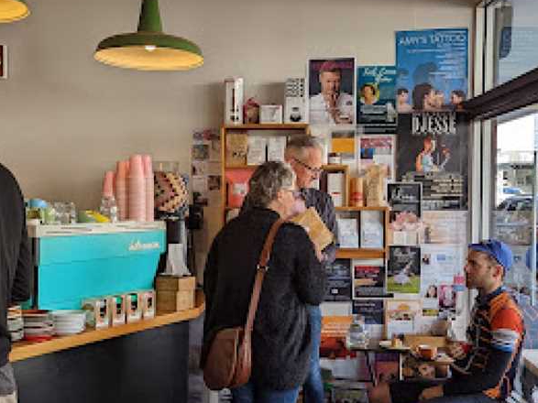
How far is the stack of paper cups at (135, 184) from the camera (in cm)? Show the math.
Endpoints: (137, 154), (136, 221)
Actual span ≈ 39.9 cm
Span in pixels = √((137 − 136)² + (221 − 154)²) = 67 px
Focal length ≈ 760 px
Distance = focal length × actual span / span in pixels = 760 × 39.9 / 67 = 452.6 cm
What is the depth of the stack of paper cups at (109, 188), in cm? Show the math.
Endpoints: (110, 170), (110, 201)
Actual span ≈ 18.8 cm
Span in pixels = 201 − 170 = 31 px
Distance = focal length × actual span / span in pixels = 760 × 18.8 / 31 = 460.9 cm
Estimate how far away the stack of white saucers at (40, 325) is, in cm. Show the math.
Endpoints: (23, 326), (53, 326)
Actual span ≈ 13.3 cm
Span in pixels = 53 − 23 = 30 px
Distance = focal length × actual span / span in pixels = 760 × 13.3 / 30 = 336.9 cm
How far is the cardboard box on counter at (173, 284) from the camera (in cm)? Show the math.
Endpoints: (155, 283), (196, 283)
Actual span ≈ 22.3 cm
Span in pixels = 196 − 155 = 41 px
Distance = focal length × actual span / span in pixels = 760 × 22.3 / 41 = 413.4 cm
